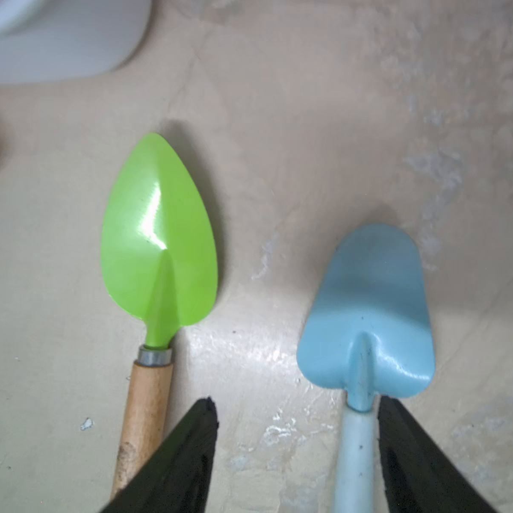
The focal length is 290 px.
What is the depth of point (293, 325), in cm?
17.3
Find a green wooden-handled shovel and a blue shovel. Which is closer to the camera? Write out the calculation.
Green wooden-handled shovel: at (159, 255), depth: about 17.4 cm
Blue shovel: at (367, 343), depth: about 15.4 cm
Comparison: 15.4 < 17.4
Closer to the camera: blue shovel
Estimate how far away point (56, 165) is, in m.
0.181
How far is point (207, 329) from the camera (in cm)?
18.1
